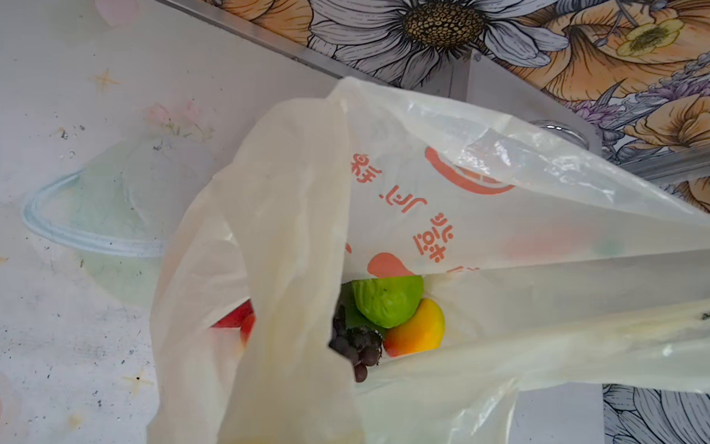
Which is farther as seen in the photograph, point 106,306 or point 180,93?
point 180,93

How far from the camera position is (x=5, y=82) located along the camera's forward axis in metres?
0.364

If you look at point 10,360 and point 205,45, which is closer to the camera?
point 10,360

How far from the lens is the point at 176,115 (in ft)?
1.491

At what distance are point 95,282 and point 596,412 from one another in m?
0.838

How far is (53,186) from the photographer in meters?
0.373

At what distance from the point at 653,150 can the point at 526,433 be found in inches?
21.23

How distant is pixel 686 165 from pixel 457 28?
0.550 metres

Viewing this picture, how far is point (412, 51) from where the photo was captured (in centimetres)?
58.8

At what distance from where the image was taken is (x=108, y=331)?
1.244ft

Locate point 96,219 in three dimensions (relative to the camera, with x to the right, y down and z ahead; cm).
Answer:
(-28.7, -0.2, 38.9)

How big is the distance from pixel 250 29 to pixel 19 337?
0.458m

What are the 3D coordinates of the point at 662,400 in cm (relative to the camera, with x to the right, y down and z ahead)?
(53.5, 29.6, 77.2)

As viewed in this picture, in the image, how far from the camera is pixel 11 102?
364 millimetres

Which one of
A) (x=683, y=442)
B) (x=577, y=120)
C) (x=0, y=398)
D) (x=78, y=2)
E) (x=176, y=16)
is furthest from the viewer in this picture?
(x=683, y=442)

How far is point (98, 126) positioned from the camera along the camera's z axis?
40.5 centimetres

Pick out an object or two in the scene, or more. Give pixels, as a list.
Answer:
- fruits [389, 300]

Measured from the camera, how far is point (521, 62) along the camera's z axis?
59.8 cm
